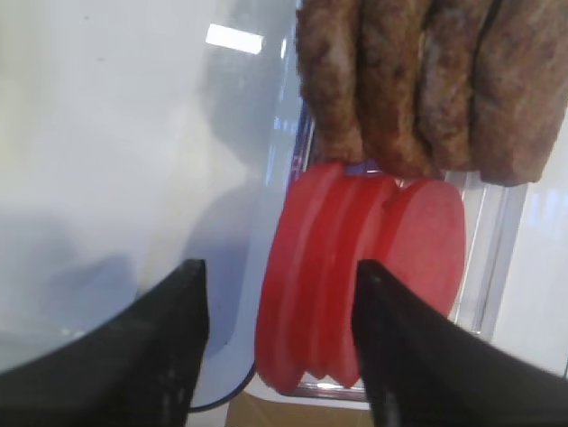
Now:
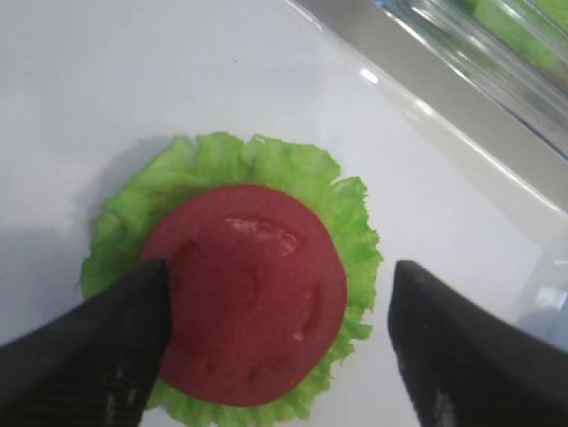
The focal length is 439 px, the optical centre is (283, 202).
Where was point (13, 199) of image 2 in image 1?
out of view
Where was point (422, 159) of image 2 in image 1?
out of view
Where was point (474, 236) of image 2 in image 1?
out of view
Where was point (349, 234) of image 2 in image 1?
out of view
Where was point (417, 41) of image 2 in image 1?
out of view
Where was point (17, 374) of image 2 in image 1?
on the gripper
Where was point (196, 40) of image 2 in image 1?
out of view
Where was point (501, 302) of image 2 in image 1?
out of view
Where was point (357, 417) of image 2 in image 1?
[68, 158]
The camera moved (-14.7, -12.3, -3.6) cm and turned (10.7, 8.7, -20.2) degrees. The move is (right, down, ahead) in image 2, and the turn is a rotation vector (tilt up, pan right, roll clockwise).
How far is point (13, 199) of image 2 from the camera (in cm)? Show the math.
Match in image 1: out of view, so can't triangulate
Depth: about 16.6 cm
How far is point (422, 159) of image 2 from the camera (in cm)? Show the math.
Match in image 1: out of view, so can't triangulate
Depth: about 21.9 cm
